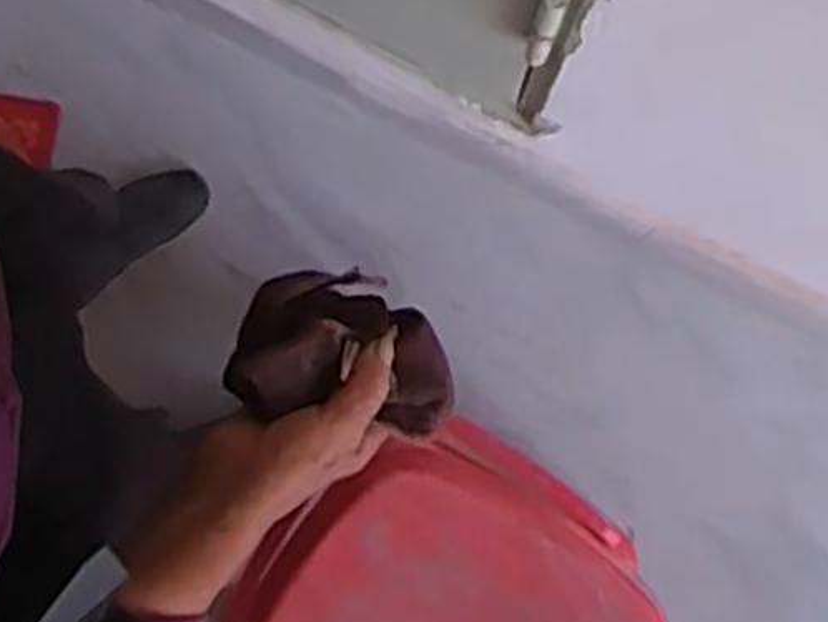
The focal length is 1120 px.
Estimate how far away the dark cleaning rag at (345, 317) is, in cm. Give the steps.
Edge pixels: (223, 374), (452, 374)
Actual size ≈ 12.2 cm
Apparent size = 452 - 223 = 229 px
Depth = focal length × actual size / apparent size = 1120 × 12.2 / 229 = 59.7 cm
